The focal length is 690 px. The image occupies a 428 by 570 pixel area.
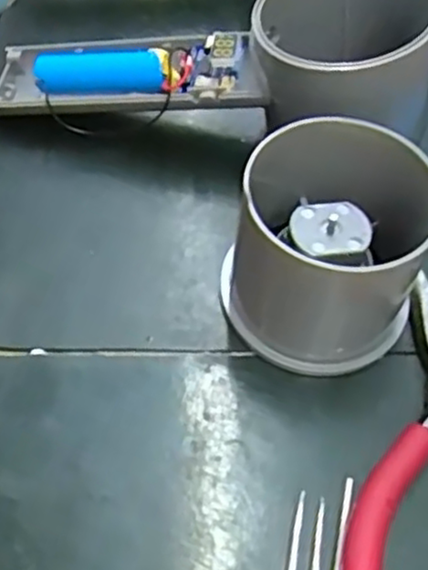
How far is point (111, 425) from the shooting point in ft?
0.664

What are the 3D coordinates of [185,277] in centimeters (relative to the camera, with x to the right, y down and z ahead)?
(-1.0, -0.3, 22.7)

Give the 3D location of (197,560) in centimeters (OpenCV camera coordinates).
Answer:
(-0.5, 7.1, 18.7)

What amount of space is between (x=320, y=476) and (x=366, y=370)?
35 mm

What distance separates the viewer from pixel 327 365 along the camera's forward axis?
21.1 centimetres

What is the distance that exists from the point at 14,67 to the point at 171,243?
10.1 centimetres

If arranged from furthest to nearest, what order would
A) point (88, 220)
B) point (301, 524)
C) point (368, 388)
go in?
point (88, 220) → point (368, 388) → point (301, 524)

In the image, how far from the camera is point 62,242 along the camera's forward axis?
0.777ft

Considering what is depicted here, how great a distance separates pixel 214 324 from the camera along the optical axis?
219mm

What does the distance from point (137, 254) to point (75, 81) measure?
0.231 feet

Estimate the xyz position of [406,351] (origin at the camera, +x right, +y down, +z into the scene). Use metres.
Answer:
(0.057, 0.020, 0.219)

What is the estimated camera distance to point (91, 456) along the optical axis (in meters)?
0.197

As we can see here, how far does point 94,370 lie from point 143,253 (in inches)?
1.78

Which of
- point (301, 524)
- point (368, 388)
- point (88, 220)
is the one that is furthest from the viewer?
point (88, 220)

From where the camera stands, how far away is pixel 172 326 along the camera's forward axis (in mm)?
218

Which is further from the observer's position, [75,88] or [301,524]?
[75,88]

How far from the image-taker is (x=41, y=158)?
0.256 m

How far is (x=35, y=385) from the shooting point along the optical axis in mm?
206

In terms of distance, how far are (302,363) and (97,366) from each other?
0.061m

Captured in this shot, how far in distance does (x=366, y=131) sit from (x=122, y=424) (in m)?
0.108

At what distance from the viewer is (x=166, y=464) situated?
0.198 metres

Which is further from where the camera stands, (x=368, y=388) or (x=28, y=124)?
(x=28, y=124)
